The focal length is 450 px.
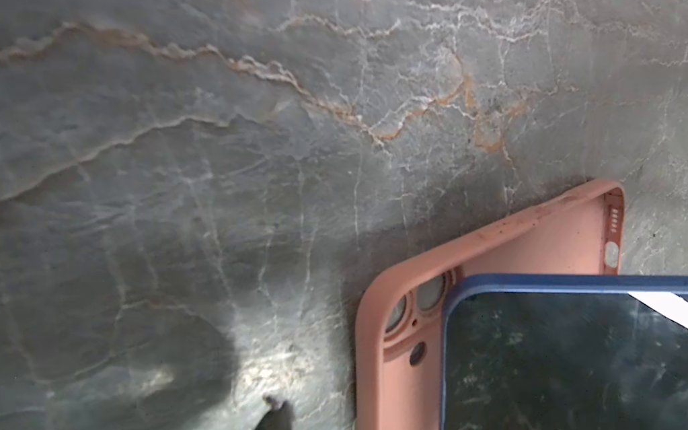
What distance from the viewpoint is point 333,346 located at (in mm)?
127

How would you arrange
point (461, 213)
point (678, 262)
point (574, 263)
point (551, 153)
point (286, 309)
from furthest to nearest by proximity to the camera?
point (678, 262) > point (574, 263) > point (551, 153) > point (461, 213) > point (286, 309)

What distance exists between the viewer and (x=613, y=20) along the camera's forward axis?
0.18 metres

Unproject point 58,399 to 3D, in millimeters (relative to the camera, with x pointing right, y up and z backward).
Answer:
(-52, -31, -93)

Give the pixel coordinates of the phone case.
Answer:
[540, 237]

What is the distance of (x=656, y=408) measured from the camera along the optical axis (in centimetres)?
12.1

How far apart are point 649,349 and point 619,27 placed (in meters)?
0.13

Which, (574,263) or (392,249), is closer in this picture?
(392,249)

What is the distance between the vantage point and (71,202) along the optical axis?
0.09 meters

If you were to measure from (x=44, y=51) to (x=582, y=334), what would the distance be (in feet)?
0.43

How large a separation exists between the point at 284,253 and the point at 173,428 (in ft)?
0.14

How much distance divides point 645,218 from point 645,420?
15.0 centimetres

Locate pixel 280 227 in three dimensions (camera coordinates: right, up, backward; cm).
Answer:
(-1.4, -0.2, -11.0)

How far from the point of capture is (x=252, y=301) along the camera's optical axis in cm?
11.1

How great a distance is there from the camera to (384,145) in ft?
0.40

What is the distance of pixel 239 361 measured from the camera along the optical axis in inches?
4.42

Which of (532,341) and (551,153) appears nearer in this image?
(532,341)

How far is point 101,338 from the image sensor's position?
9.4 cm
